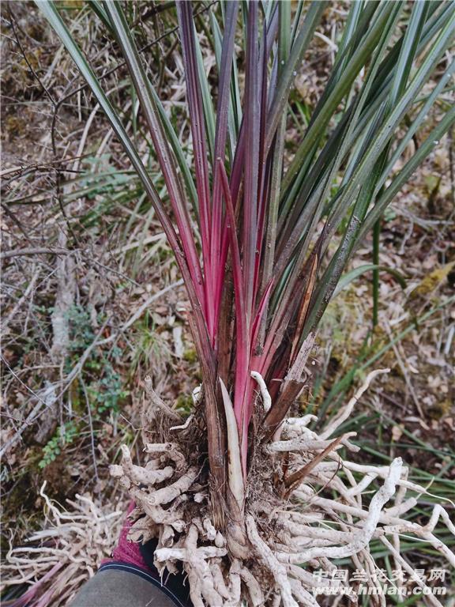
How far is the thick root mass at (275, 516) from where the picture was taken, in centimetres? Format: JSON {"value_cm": 28.5}
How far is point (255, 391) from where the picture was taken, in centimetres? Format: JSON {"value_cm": 28.0}
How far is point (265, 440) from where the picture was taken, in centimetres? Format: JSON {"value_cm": 28.9}
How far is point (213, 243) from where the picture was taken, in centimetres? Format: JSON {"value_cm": 27.3}
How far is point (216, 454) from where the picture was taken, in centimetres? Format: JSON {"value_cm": 27.0}
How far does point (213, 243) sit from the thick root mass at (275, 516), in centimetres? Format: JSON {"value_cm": 16.1}
